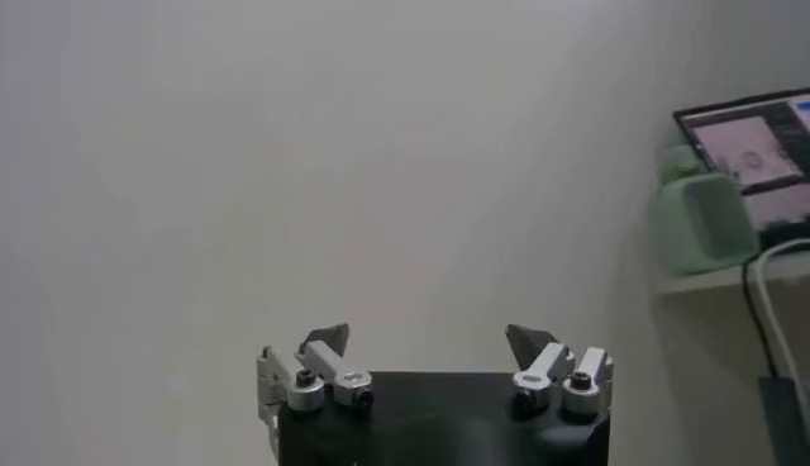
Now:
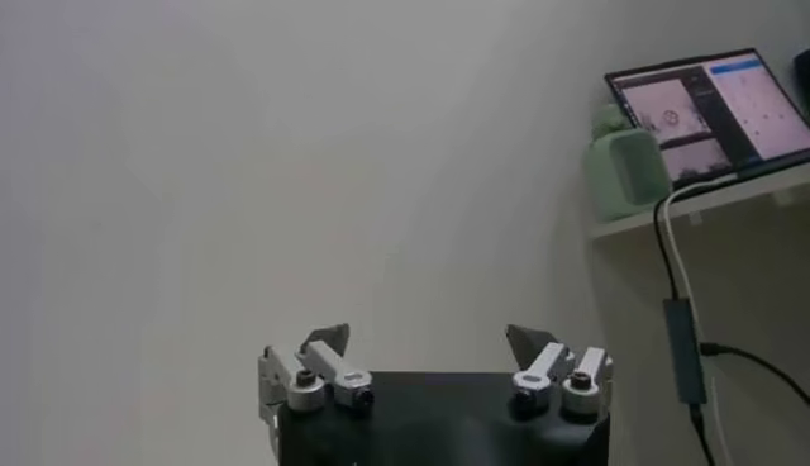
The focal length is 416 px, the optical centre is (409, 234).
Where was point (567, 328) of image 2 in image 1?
[632, 396]
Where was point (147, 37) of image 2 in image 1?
[203, 79]
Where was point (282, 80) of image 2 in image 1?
[330, 120]
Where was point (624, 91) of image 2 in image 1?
[696, 131]
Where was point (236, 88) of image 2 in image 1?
[284, 128]
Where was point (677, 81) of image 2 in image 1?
[759, 119]
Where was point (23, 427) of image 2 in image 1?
out of view
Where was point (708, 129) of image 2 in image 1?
[798, 173]
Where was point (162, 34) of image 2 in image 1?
[217, 76]
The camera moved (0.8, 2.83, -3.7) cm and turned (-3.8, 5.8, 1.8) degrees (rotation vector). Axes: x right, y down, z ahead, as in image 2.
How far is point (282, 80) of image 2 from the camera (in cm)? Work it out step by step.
Same point in image 1: (330, 120)
Lens distortion: small
Without the rotation = (330, 120) rotated by (3.8, -5.8, -1.8) degrees = (279, 90)
Disparity in y = 90 - 80 = 10 px
Pixels from centre = 90 - 234 = -144 px
Depth = (focal length × move down - pixels from centre × move ahead) / disparity = (416 × 2.83 - (-144) × (-3.7)) / 10 = (1177.28 - 532.8) / 10 = 644.48 / 10 = 64.4 cm
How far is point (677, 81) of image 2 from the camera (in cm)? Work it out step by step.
Same point in image 1: (759, 119)
Lens distortion: small
Without the rotation = (759, 119) rotated by (3.8, -5.8, -1.8) degrees = (695, 89)
Disparity in x = 695 - 677 = 18 px
Pixels from centre = 695 - 409 = 286 px
Depth = (focal length × move right - pixels from centre × move ahead) / disparity = (416 × 0.8 - 286 × (-3.7)) / 18 = (332.8 - (-1058.2)) / 18 = 1391 / 18 = 77.3 cm
